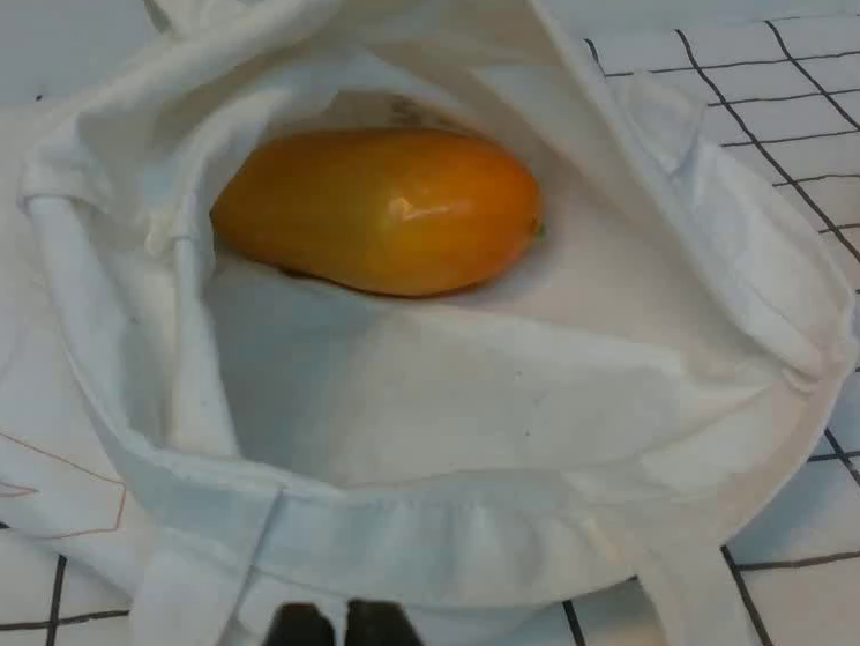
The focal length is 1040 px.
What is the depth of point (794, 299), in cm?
34.5
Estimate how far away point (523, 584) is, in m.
0.284
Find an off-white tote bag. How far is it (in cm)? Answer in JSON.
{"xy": [471, 420], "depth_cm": 34.6}
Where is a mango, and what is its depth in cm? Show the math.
Location: (381, 205)
Edge pixels: (377, 127), (377, 295)
Apparent size = 295 - 127 = 168 px
Actual size: about 6.0 cm
Distance = focal length * actual size / apparent size = 1040 * 6.0 / 168 = 37.1 cm
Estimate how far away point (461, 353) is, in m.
0.379
